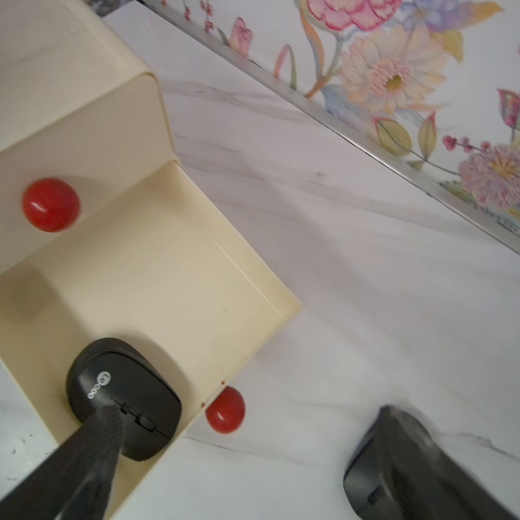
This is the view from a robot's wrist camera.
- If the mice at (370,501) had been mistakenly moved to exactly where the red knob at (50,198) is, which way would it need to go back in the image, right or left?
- right
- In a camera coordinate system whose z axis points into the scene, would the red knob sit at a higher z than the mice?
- no
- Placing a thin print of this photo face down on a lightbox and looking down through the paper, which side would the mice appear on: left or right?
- left
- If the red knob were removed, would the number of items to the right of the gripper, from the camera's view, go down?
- no
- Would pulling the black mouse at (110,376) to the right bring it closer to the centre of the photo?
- yes
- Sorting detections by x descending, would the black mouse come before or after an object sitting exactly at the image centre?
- after
